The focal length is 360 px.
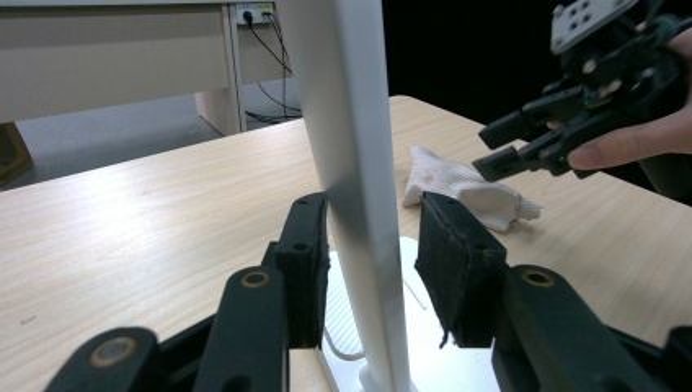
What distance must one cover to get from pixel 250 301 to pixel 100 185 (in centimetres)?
42.0

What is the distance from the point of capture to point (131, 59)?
4.446ft

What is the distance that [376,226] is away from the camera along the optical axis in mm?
86

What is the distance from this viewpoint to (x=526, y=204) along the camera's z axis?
351 millimetres

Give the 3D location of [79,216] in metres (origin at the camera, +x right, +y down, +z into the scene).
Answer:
(-0.264, 0.019, 0.347)

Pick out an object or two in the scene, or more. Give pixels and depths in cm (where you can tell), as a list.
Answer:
- stem (359, 164): 7.8 cm
- cloth (465, 191)

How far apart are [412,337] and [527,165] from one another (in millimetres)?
162

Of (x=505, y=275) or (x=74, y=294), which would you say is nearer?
(x=505, y=275)

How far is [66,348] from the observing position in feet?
0.769

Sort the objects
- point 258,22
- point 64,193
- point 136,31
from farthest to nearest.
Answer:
point 258,22 > point 136,31 > point 64,193

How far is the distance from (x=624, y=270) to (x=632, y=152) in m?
0.162

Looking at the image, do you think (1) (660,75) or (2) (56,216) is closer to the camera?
(1) (660,75)

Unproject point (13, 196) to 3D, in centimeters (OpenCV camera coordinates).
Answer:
(-34.7, 0.0, 36.8)

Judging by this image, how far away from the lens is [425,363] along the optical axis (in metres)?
0.226

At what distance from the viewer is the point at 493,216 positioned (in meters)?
0.362

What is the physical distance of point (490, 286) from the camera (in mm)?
74

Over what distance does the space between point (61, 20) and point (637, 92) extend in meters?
1.570

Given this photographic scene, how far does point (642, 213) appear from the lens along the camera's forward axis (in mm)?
407
